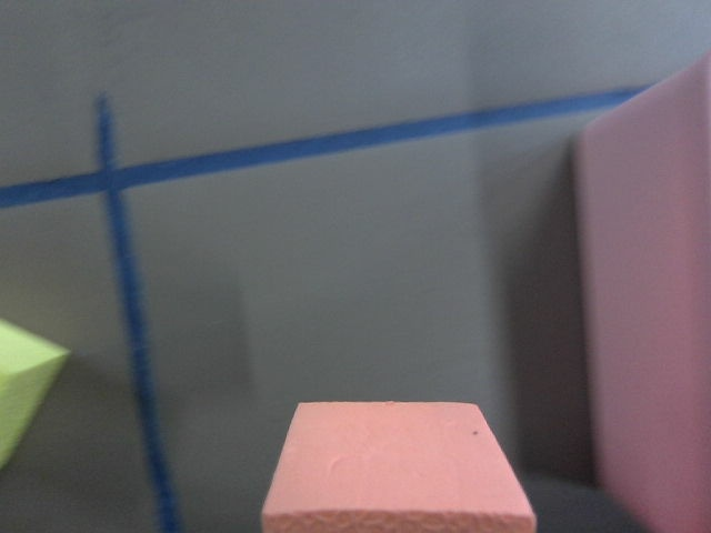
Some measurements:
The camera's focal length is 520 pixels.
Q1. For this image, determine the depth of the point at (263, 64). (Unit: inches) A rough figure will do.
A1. Maybe 11 in.

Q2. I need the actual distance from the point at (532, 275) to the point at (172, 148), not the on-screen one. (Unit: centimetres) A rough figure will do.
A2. Roughly 22 cm.

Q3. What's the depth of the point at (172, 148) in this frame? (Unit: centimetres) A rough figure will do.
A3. I'd say 28 cm.

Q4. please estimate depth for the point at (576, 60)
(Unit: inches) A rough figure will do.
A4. The point at (576, 60) sits about 13 in away.

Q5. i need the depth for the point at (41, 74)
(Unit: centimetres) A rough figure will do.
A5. Roughly 26 cm.

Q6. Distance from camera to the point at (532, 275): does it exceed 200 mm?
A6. yes

